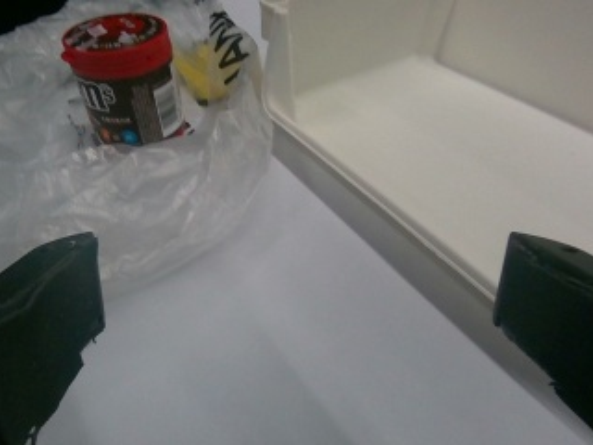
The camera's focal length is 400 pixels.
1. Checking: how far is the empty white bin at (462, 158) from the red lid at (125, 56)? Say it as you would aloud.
twenty-two centimetres
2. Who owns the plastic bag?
I can't tell from the photo who owns it.
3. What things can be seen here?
There is a brown candy container with a red lid, a clear plastic bag with black lettering, something yellow, an empty white bin, a pale surface and two dark gripper fingers.
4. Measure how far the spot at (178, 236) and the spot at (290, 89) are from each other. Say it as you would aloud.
fifteen centimetres
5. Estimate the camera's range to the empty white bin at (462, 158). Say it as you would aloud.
twenty-eight centimetres
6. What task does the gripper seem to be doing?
It may be about to pick something up or put it in a bin, but nothing is in its grasp yet.
